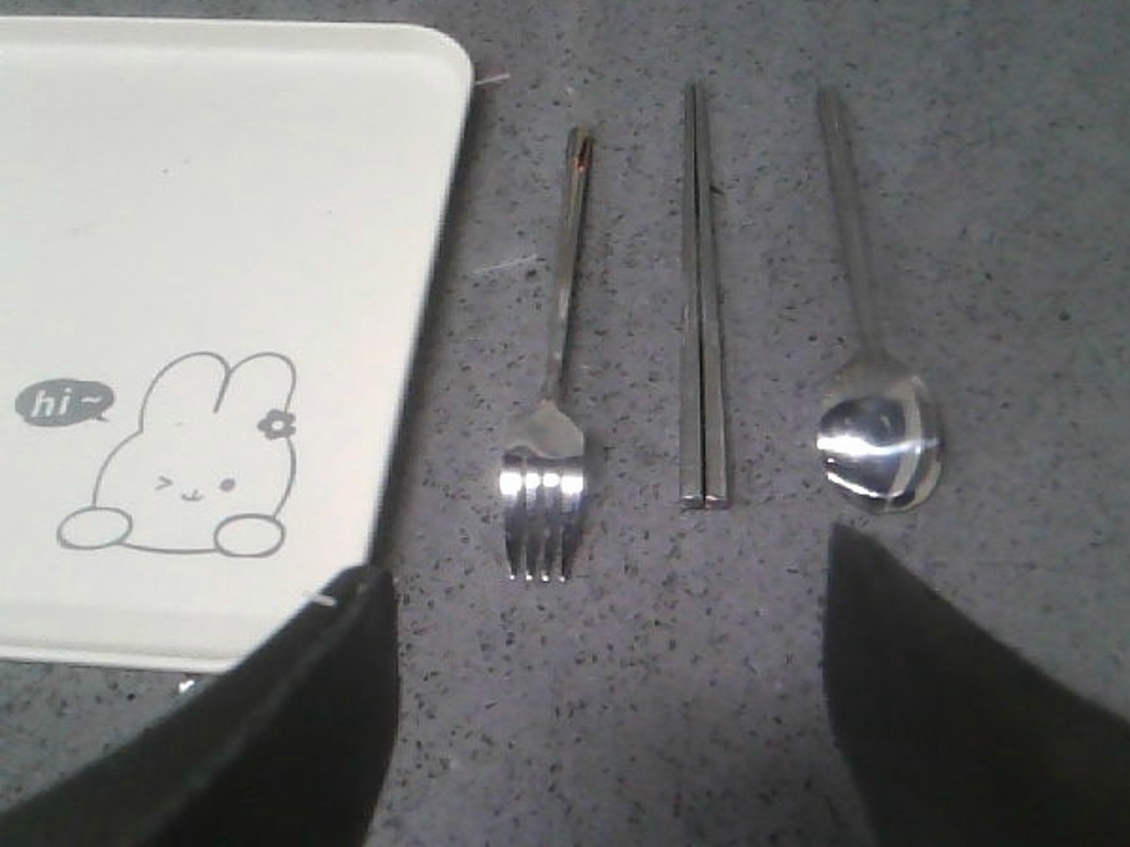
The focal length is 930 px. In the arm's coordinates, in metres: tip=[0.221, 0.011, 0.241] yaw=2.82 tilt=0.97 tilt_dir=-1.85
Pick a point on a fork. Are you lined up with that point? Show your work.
Fork: at (542, 483)
Going straight down, the gripper lands at: (656, 824)
Offset right in the picture ~ -0.030 m
Offset up in the picture ~ 0.090 m
Picture right, in the arm's axes = (cos(yaw), sin(yaw)) = (cos(2.82), sin(2.82)) = (-0.949, 0.316)
Picture up, in the arm's axes = (-sin(yaw), cos(yaw)) = (-0.316, -0.949)
Move = offset right * picture right + offset up * picture up = -0.030 * (-0.949, 0.316) + 0.090 * (-0.316, -0.949) = (0.000, -0.095) m
New position = tip + move = (0.221, 0.011) + (0.000, -0.095) = (0.221, -0.084) m
Distance to move = sqrt(0.000**2 + (-0.095)**2) = 0.095 m
Lined up (within 0.02 m)? 0.095 >= 0.02, so no
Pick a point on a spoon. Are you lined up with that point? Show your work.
Spoon: at (878, 431)
Going straight down, the gripper lands at: (656, 824)
Offset right in the picture ~ 0.072 m
Offset up in the picture ~ 0.107 m
Picture right, in the arm's axes = (cos(yaw), sin(yaw)) = (cos(2.82), sin(2.82)) = (-0.949, 0.316)
Picture up, in the arm's axes = (-sin(yaw), cos(yaw)) = (-0.316, -0.949)
Move = offset right * picture right + offset up * picture up = 0.072 * (-0.949, 0.316) + 0.107 * (-0.316, -0.949) = (-0.102, -0.079) m
New position = tip + move = (0.221, 0.011) + (-0.102, -0.079) = (0.119, -0.068) m
Distance to move = sqrt((-0.102)**2 + (-0.079)**2) = 0.129 m
Lined up (within 0.02 m)? 0.129 >= 0.02, so no
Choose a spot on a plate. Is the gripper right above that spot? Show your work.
Plate: at (223, 187)
Going straight down, the gripper lands at: (656, 824)
Offset right in the picture ~ -0.153 m
Offset up in the picture ~ 0.219 m
Picture right, in the arm's axes = (cos(yaw), sin(yaw)) = (cos(2.82), sin(2.82)) = (-0.949, 0.316)
Picture up, in the arm's axes = (-sin(yaw), cos(yaw)) = (-0.316, -0.949)
Move = offset right * picture right + offset up * picture up = -0.153 * (-0.949, 0.316) + 0.219 * (-0.316, -0.949) = (0.076, -0.256) m
New position = tip + move = (0.221, 0.011) + (0.076, -0.256) = (0.297, -0.245) m
Distance to move = sqrt(0.076**2 + (-0.256)**2) = 0.267 m
Lined up (within 0.02 m)? 0.267 >= 0.02, so no
